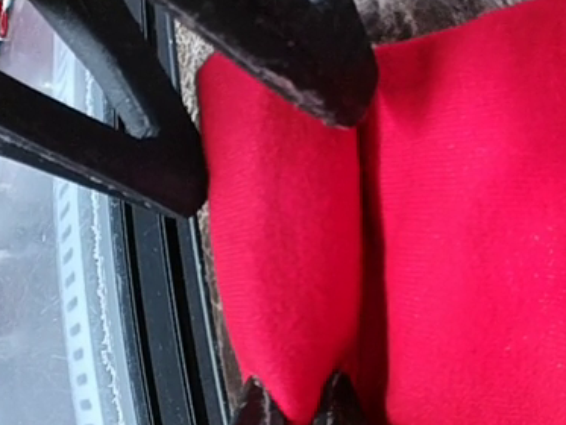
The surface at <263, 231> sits 7.5 centimeters from the camera.
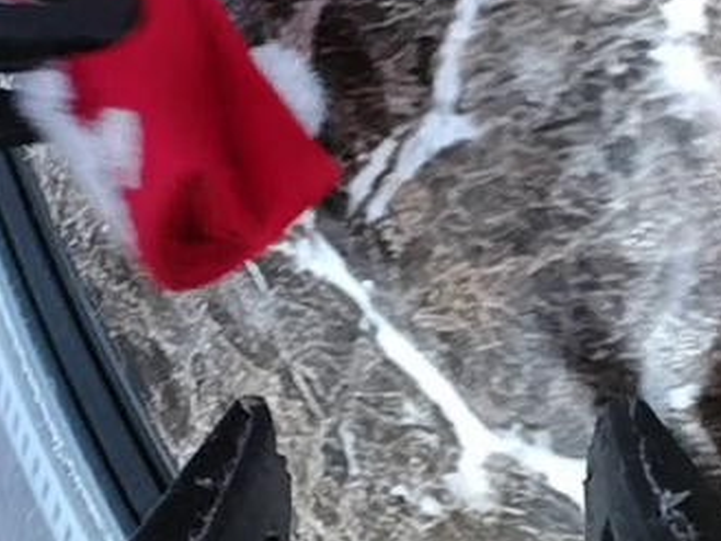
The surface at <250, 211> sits 12.3 centimeters from the camera.
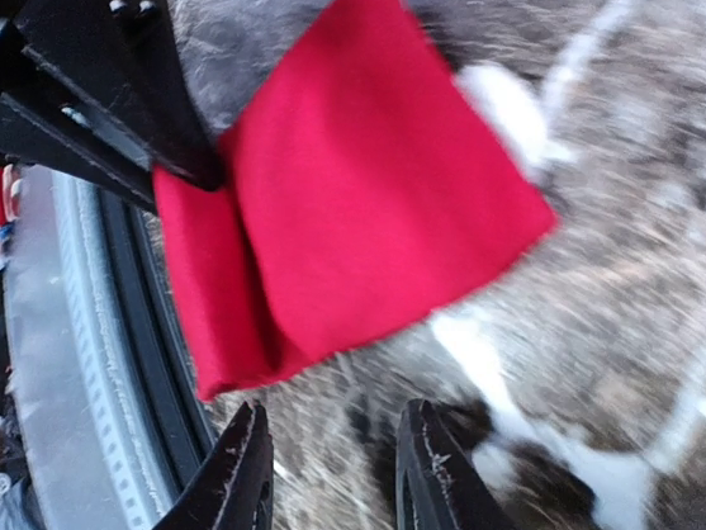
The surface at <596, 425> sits 6.8 centimeters from the camera.
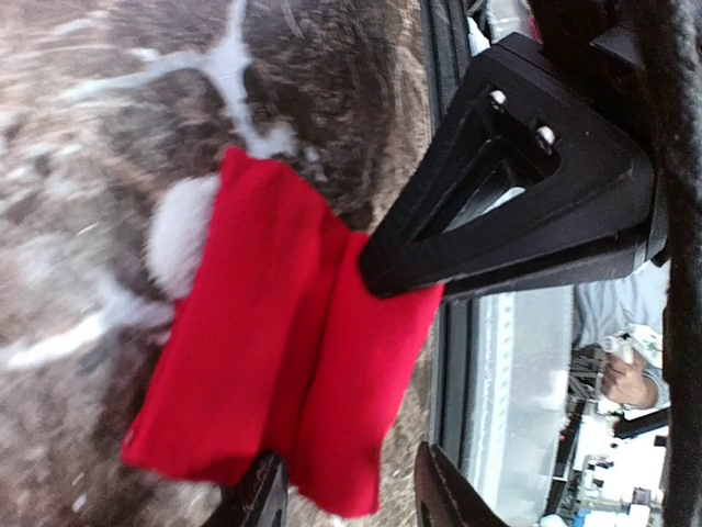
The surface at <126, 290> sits 7.0 centimeters from the camera.
